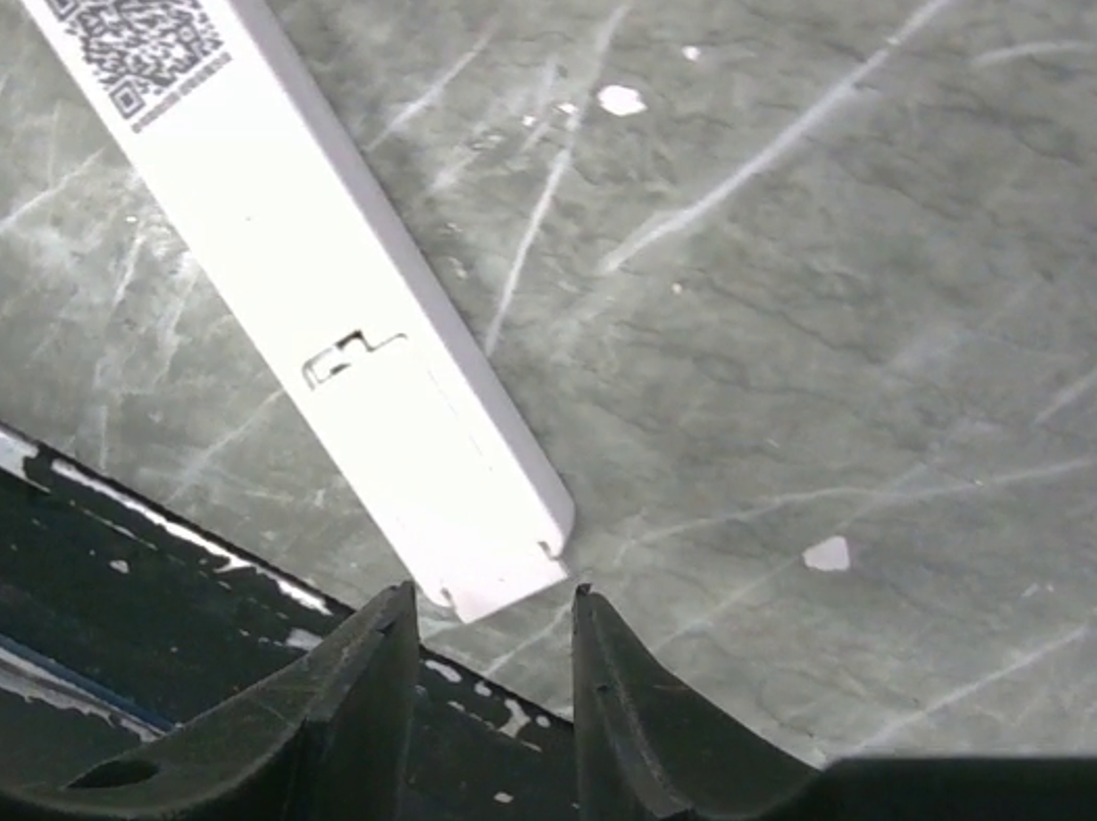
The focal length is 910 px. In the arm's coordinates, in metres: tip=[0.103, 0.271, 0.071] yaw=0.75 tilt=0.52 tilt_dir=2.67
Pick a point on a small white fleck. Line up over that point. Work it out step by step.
Small white fleck: at (831, 555)
Going straight down, the gripper lands at: (538, 510)
Gap right in the image ≈ 0.062 m
Gap up in the image ≈ -0.015 m
Image right, in the arm's axes = (cos(yaw), sin(yaw)) = (cos(0.75), sin(0.75)) = (0.732, 0.682)
Image up, in the arm's axes = (-sin(yaw), cos(yaw)) = (-0.682, 0.732)
Move = gap right · image right + gap up · image up = 0.062 · (0.732, 0.682) + (-0.015) · (-0.682, 0.732) = (0.056, 0.031) m
Target = tip + move = (0.103, 0.271) + (0.056, 0.031) = (0.159, 0.302) m
Length of the move = √(0.056² + 0.031²) = 0.064 m
Lined up before the move (within 0.02 m)? 0.064 ≥ 0.02, so no
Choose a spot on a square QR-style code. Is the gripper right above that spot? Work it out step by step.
Square QR-style code: at (149, 40)
Going straight down, the gripper lands at: (538, 510)
Gap right in the image ≈ -0.072 m
Gap up in the image ≈ 0.089 m
Image right, in the arm's axes = (cos(yaw), sin(yaw)) = (cos(0.75), sin(0.75)) = (0.732, 0.682)
Image up, in the arm's axes = (-sin(yaw), cos(yaw)) = (-0.682, 0.732)
Move = gap right · image right + gap up · image up = -0.072 · (0.732, 0.682) + 0.089 · (-0.682, 0.732) = (-0.113, 0.016) m
Target = tip + move = (0.103, 0.271) + (-0.113, 0.016) = (-0.010, 0.287) m
Length of the move = √((-0.113)² + 0.016²) = 0.114 m
Lined up (within 0.02 m)? 0.114 ≥ 0.02, so no
